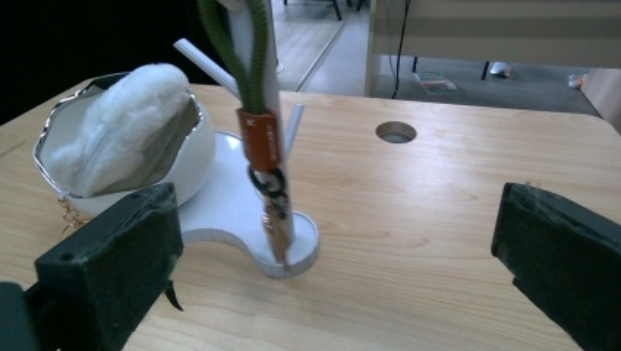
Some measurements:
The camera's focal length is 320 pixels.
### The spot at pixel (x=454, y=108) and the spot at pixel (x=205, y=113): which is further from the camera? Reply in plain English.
Checking the spot at pixel (x=454, y=108) against the spot at pixel (x=205, y=113), the farther from the camera turns out to be the spot at pixel (x=454, y=108).

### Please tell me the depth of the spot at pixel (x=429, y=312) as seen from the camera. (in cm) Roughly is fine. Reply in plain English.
From the lens, the spot at pixel (x=429, y=312) is about 22 cm away.

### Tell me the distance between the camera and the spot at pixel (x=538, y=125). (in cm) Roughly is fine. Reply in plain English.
The range from the camera to the spot at pixel (x=538, y=125) is 39 cm.

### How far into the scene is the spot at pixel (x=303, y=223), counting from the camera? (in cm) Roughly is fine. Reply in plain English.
The distance between the lens and the spot at pixel (x=303, y=223) is 27 cm.

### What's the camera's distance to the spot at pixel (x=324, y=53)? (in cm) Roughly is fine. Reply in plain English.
Looking through the camera, the spot at pixel (x=324, y=53) is about 239 cm away.

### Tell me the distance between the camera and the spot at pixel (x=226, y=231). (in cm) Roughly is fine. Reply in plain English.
Measured from the camera, the spot at pixel (x=226, y=231) is 27 cm away.

